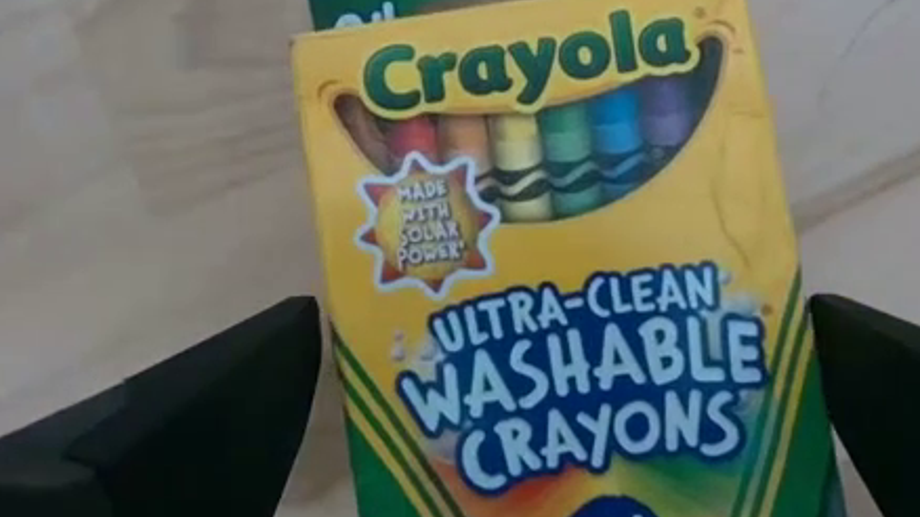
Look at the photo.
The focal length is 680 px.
For the tool to point directly at the crayon box located at column 551, row 246, does it move up or down in the camera picture? up
